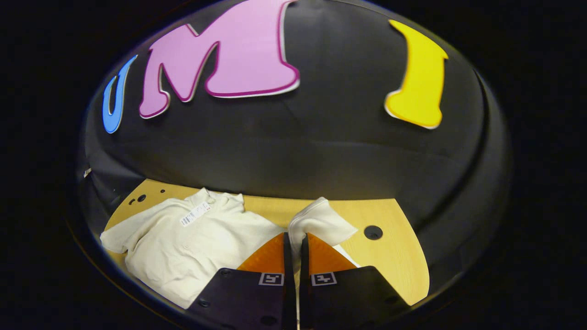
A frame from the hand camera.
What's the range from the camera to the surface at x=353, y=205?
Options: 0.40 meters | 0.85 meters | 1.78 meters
0.40 meters

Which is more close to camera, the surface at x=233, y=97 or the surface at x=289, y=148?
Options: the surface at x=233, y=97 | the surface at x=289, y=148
the surface at x=233, y=97

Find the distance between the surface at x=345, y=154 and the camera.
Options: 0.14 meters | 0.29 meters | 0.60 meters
0.29 meters

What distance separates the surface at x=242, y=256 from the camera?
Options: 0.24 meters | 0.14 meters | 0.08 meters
0.24 meters

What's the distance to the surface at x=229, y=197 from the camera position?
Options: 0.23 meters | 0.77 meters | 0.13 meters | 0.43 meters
0.43 meters

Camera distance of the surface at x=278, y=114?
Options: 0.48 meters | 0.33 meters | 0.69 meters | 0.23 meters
0.23 meters

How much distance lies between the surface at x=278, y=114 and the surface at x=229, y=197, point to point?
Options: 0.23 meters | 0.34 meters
0.34 meters

